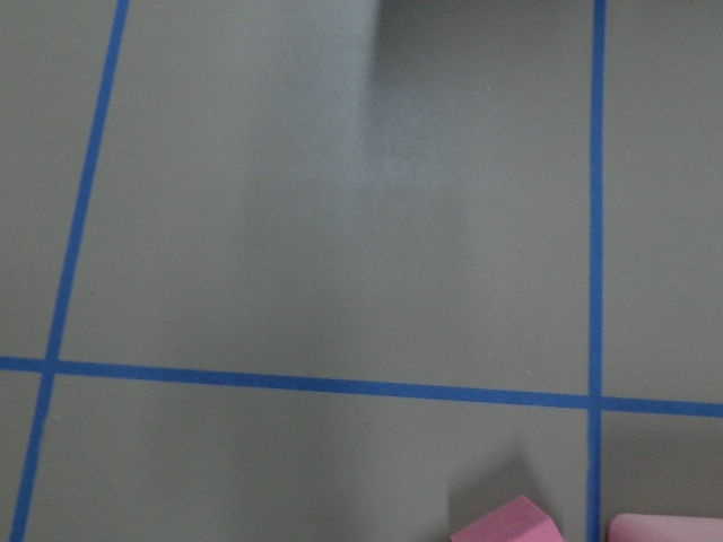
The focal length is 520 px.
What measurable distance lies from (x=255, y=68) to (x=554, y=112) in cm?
24.5

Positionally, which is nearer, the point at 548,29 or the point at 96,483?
the point at 96,483

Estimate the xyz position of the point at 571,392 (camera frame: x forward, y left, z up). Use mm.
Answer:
(384, -154, -91)

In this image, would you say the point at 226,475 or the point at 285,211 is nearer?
the point at 226,475

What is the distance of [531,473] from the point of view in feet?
1.226

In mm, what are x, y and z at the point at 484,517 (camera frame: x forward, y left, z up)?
(369, -87, -176)

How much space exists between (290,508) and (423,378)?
0.430ft

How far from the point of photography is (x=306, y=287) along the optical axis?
0.395m

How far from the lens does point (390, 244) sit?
1.317 ft

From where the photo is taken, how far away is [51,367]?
383 mm

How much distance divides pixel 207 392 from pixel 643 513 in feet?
1.066

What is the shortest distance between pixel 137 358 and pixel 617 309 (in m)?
0.361

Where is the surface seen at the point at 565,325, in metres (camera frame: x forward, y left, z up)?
(0.392, -0.153, -0.043)

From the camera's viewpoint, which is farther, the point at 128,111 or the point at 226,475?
the point at 128,111

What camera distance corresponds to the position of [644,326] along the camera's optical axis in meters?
0.392

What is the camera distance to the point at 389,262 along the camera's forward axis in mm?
399

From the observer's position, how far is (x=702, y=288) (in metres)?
0.397

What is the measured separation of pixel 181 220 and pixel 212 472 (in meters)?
0.188

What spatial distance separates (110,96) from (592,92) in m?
0.391

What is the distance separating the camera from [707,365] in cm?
38.7

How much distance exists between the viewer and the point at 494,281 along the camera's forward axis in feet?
1.303
